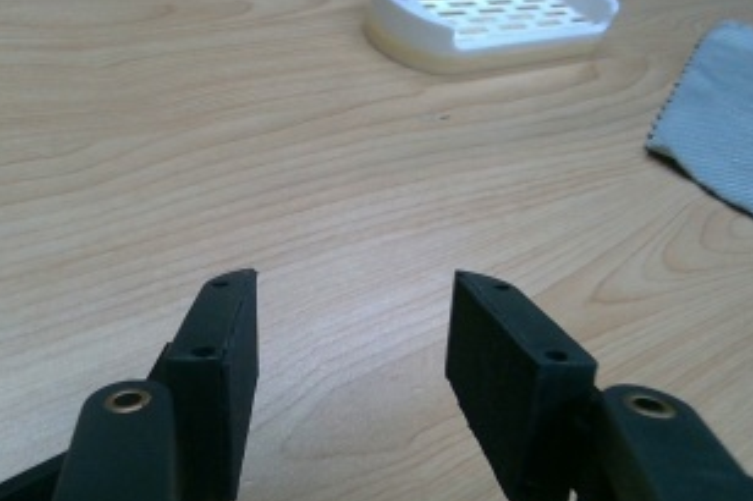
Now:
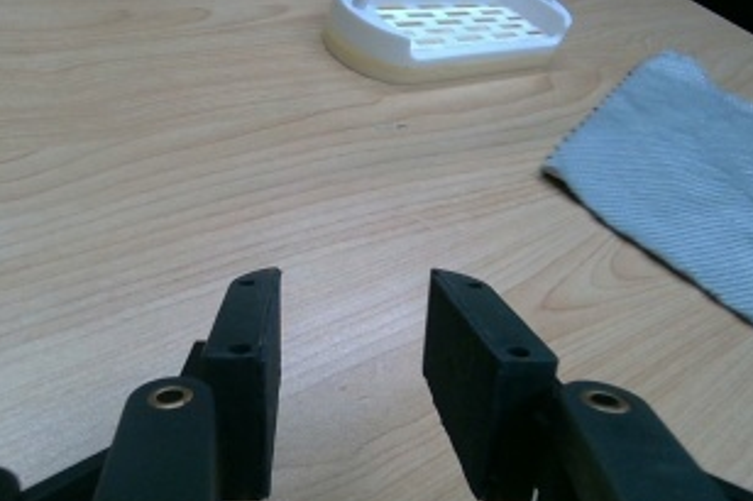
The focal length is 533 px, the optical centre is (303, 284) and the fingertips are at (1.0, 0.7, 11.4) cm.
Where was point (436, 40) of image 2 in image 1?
[478, 29]
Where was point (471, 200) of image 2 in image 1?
[517, 192]
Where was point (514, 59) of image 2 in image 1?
[559, 47]
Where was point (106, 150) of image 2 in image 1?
[156, 143]
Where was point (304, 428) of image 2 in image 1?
[357, 417]
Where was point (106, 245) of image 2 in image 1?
[159, 236]
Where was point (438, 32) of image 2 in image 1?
[481, 21]
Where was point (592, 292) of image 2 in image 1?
[644, 284]
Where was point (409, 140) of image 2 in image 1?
[453, 131]
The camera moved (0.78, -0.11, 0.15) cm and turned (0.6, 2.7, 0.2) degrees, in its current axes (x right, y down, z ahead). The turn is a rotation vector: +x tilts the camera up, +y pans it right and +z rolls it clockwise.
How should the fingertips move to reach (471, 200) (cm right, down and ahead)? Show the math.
Match in image 1: (517, 192)
Lens distortion: small
Without the rotation = (517, 192) rotated by (-0.6, -2.7, -0.2) degrees = (488, 199)
Disparity in x = 488 − 471 = 17 px
Pixels from centre = 488 − 303 = 185 px
Depth = (focal length × move right − pixels from centre × move ahead) ÷ disparity = (533 × 0.78 − 185 × 0.15) ÷ 17 = (415.74 − 27.75) ÷ 17 = 387.99 ÷ 17 = 22.8 cm
Right of the camera = (x − centre x) × depth ÷ focal length = (471 − 303) × 22.8 ÷ 533 = 7.2 cm
Down from the camera = (y − centre y) × depth ÷ focal length = (200 − 284) × 22.8 ÷ 533 = -3.6 cm
From the fingertips = (right, down, depth) − fingertips = (7.2, -3.6, 22.8) − (1.0, 0.7, 11.4) = (6.2, -4.3, 11.4) cm
Would closing now pinch that exact spot? no
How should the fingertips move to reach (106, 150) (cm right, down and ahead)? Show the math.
Match in image 1: (156, 143)
Lens distortion: small
Without the rotation = (156, 143) rotated by (-0.6, -2.7, -0.2) degrees = (129, 148)
Disparity in x = 129 − 106 = 23 px
Pixels from centre = 129 − 303 = -174 px
Depth = (focal length × move right − pixels from centre × move ahead) ÷ disparity = (533 × 0.78 − (-174) × 0.15) ÷ 23 = (415.74 − (-26.1)) ÷ 23 = 441.84 ÷ 23 = 19.2 cm
Right of the camera = (x − centre x) × depth ÷ focal length = (106 − 303) × 19.2 ÷ 533 = -7.1 cm
Down from the camera = (y − centre y) × depth ÷ focal length = (150 − 284) × 19.2 ÷ 533 = -4.8 cm
From the fingertips = (right, down, depth) − fingertips = (-7.1, -4.8, 19.2) − (1.0, 0.7, 11.4) = (-8.1, -5.5, 7.8) cm
Would closing now pinch that exact spot? no
